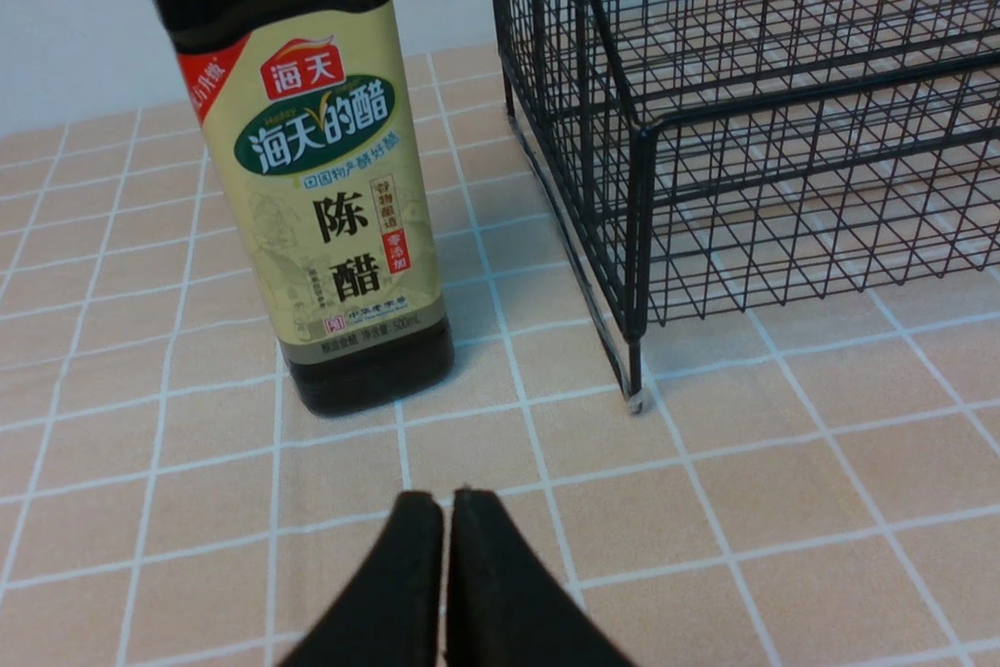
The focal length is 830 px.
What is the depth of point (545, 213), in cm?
40.6
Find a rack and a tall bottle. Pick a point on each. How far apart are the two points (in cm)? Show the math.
Rack: at (781, 220), depth ≈ 37.1 cm
Tall bottle: at (291, 66), depth ≈ 22.5 cm
Difference in the image plane ≈ 19.3 cm
Depth difference = 37.1 - 22.5 = 14.6 cm
Total distance = sqrt(difference in the image plane^2 + depth difference^2) = sqrt(19.3^2 + 14.6^2) = 24.2 cm
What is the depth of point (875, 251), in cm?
34.9
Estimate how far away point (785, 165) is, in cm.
39.2
